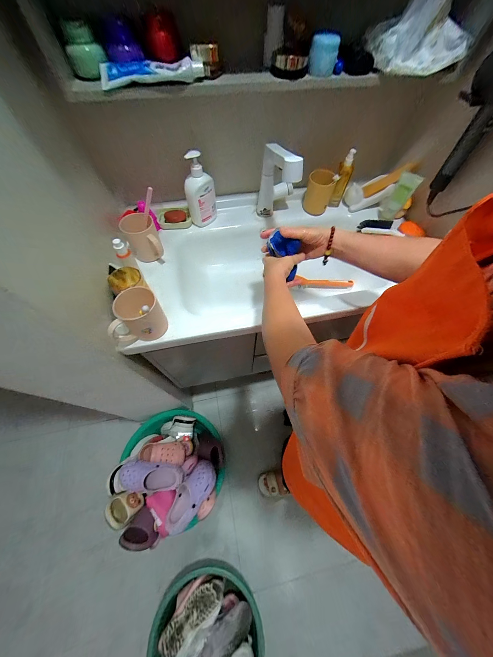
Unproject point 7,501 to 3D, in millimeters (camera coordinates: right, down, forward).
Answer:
(-1228, 887, 1138)

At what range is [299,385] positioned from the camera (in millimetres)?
177

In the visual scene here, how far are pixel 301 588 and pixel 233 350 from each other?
1188 mm

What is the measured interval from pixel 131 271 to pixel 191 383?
589mm

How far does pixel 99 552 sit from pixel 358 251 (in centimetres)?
163.1

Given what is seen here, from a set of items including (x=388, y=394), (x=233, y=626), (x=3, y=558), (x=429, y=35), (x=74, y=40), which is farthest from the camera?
(x=3, y=558)

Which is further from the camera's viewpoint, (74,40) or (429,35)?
(429,35)

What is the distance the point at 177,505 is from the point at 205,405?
1.589ft

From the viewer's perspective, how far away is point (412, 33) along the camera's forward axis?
0.423 m

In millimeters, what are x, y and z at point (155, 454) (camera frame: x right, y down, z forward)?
(-386, 532, 933)

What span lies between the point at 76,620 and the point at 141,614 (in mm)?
274

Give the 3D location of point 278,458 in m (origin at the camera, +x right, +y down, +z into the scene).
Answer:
(0.177, 0.703, 1.192)

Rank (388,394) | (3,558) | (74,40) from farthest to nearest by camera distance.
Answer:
(3,558) > (74,40) > (388,394)

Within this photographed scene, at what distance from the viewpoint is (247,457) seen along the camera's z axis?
1.206 m

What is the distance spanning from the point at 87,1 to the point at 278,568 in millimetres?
1857

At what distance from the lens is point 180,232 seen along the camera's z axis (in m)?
0.656

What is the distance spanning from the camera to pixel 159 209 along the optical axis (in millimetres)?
654

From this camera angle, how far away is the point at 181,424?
100.1 cm

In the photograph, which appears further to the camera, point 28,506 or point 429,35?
point 28,506

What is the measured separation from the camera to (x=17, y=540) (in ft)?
3.524

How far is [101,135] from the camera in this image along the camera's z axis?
46.7cm

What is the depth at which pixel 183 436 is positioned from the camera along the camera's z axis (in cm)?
100.2

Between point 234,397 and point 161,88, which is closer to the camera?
point 161,88
